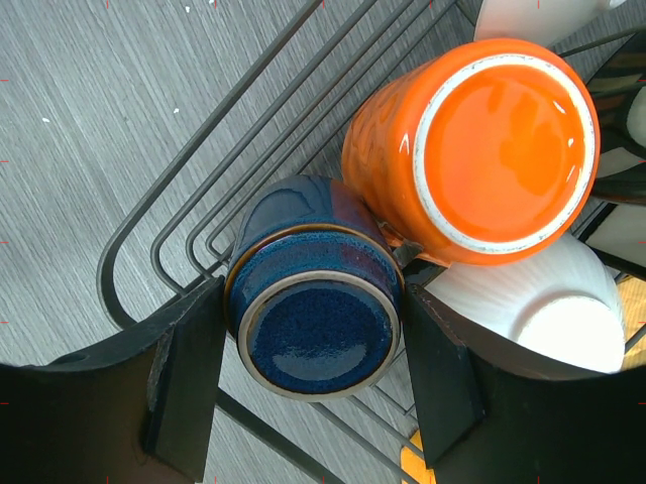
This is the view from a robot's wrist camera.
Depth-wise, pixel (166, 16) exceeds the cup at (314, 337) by 3.8 inches.
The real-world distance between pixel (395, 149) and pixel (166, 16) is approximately 6.6 inches.
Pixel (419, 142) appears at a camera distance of 5.3 inches.
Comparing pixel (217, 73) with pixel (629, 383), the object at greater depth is pixel (217, 73).
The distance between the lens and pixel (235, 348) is 10.0 inches.
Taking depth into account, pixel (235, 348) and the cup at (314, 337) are 5.9 inches apart.
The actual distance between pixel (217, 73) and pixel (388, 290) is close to 6.9 inches.
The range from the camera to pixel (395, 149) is 5.5 inches.
